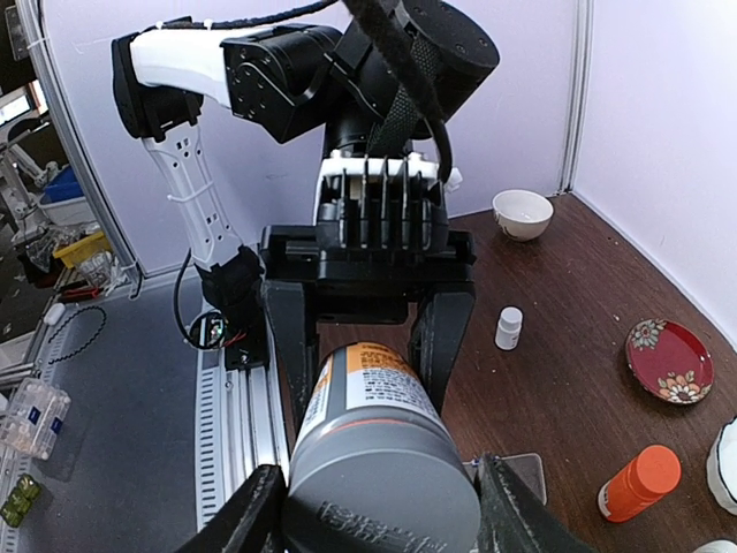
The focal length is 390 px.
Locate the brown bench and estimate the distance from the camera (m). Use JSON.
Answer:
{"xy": [553, 391], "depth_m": 0.468}

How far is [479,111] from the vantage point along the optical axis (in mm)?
716

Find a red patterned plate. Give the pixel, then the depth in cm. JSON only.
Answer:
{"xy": [671, 361], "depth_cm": 45.4}

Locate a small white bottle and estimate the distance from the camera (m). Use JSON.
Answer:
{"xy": [509, 328], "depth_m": 0.502}

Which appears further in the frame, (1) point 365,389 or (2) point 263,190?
(2) point 263,190

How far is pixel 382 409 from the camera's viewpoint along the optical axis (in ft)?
0.33

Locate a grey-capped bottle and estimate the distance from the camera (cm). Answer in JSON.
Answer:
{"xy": [374, 461], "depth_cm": 7.9}

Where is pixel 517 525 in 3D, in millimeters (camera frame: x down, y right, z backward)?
(50, 29, -63)

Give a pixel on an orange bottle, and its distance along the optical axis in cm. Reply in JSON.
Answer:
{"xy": [640, 480], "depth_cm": 26.5}

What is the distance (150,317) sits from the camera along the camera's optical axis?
0.65m

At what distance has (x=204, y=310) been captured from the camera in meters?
0.65

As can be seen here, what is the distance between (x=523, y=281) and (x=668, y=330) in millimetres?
264

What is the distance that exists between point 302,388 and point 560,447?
0.39 metres

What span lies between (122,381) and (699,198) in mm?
1027

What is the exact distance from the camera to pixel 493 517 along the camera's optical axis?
77 mm

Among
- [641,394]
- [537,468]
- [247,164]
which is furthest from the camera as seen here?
[247,164]

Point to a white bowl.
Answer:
[522, 213]

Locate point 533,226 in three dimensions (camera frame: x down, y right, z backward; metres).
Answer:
(-0.084, 0.286, -0.659)

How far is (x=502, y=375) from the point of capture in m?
0.50

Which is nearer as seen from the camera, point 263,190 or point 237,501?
point 237,501

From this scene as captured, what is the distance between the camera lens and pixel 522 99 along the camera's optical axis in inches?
28.43

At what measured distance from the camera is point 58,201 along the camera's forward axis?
735 mm

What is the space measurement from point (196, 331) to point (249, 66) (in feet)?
1.69
